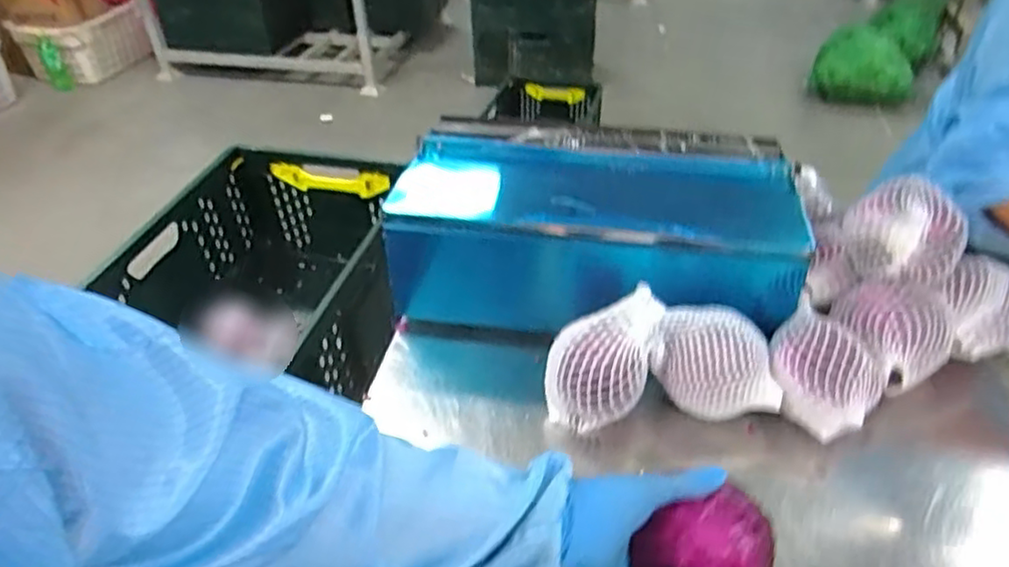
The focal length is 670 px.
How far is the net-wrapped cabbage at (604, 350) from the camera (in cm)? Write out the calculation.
Edge pixels: (638, 285), (599, 429)
Real size ≈ 16.5 cm
Size in the image = √((638 - 599)² + (429 - 285)²) = 149 px
Depth = focal length · real size / size in the image = 670 · 16.5 / 149 = 74.2 cm
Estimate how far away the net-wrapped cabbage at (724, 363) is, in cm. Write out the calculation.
Edge pixels: (651, 365), (770, 365)
Real size ≈ 13.3 cm
Size in the image = 770 - 651 = 119 px
Depth = focal length · real size / size in the image = 670 · 13.3 / 119 = 74.9 cm
